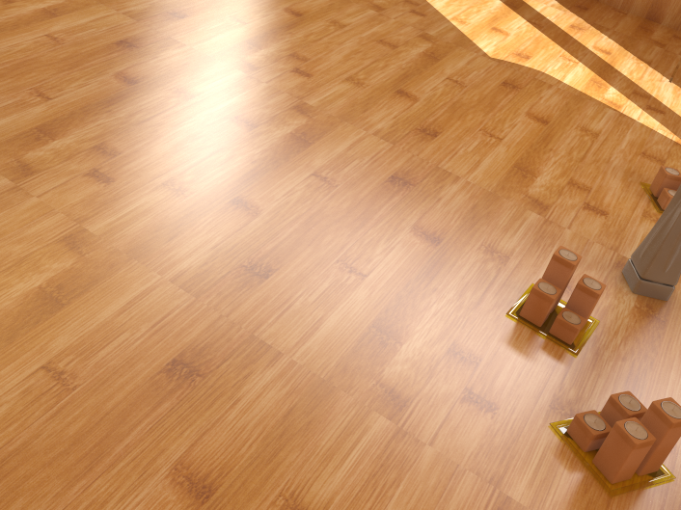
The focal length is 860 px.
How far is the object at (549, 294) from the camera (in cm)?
160.4
